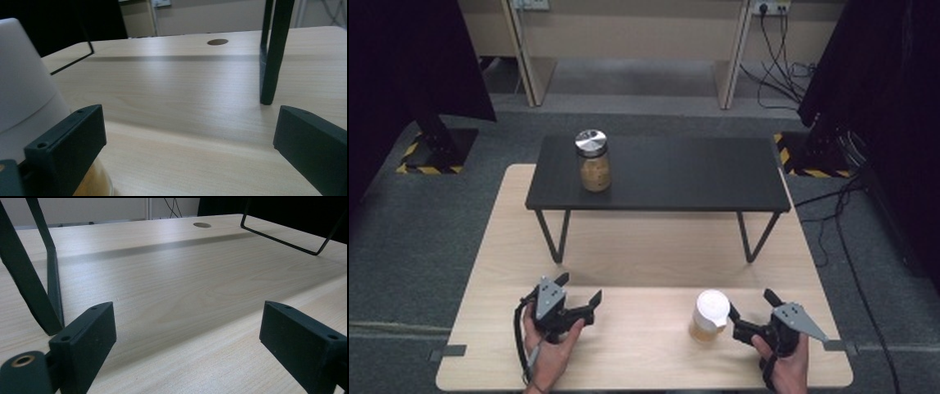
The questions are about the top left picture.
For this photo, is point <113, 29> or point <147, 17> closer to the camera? point <113, 29>
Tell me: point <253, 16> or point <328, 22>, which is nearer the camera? point <328, 22>
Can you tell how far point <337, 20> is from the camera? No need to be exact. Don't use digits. one hundred eighteen centimetres
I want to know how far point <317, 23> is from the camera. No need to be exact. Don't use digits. one hundred twenty-two centimetres
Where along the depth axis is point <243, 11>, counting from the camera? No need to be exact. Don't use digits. one hundred forty-four centimetres
